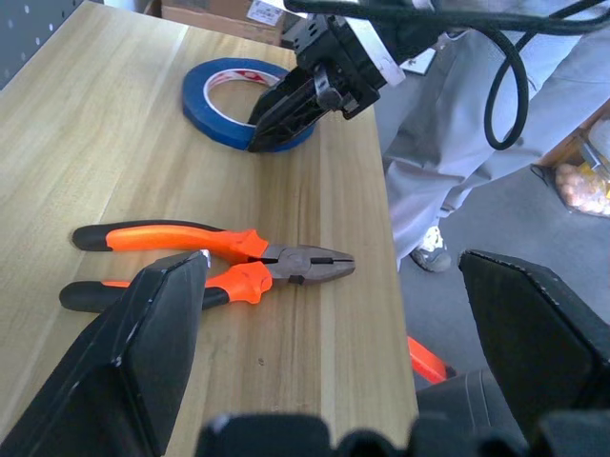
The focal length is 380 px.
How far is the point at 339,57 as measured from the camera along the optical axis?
235mm

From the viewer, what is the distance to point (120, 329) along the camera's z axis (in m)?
0.064

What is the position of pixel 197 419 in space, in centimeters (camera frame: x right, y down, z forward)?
(-5.3, 9.3, 18.2)

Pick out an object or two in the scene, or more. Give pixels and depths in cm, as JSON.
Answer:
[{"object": "pliers", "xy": [250, 281], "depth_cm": 21.0}, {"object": "blue tape", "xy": [233, 100], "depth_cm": 32.8}]

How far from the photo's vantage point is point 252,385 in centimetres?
19.8

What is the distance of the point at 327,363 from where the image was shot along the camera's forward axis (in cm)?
21.5

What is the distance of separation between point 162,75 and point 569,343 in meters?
0.346

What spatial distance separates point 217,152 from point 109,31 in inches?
7.00

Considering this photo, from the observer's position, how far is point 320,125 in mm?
340

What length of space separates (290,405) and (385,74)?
8.12 inches

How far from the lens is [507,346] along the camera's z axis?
0.267 ft

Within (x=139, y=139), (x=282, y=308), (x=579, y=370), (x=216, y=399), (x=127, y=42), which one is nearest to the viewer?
(x=579, y=370)

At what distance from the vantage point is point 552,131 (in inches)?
26.57

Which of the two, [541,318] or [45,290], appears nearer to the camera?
[541,318]

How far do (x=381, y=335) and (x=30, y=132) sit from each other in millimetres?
271

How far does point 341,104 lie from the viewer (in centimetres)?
25.4

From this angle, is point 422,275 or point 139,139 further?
point 422,275

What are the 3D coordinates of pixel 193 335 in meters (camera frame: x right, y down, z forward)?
(-0.028, 0.026, 0.092)
